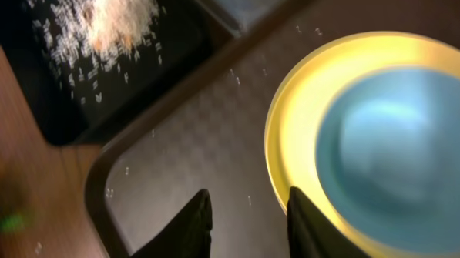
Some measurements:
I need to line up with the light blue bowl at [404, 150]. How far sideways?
130 millimeters right, roughly.
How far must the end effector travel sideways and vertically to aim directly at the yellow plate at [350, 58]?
I'd say 90 millimeters right and 30 millimeters up.
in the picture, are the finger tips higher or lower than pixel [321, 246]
The finger tips are higher in the picture.
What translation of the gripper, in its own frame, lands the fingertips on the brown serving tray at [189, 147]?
You'd move 53 millimeters left, 52 millimeters down and 132 millimeters forward.
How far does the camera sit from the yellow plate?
213 millimeters or so.
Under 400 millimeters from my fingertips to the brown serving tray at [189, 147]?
Yes
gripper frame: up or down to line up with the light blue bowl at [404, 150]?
In the tool frame, pointing straight at the light blue bowl at [404, 150] requires the gripper to move down.
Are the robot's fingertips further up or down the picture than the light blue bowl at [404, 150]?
In the picture, the robot's fingertips appear further down.
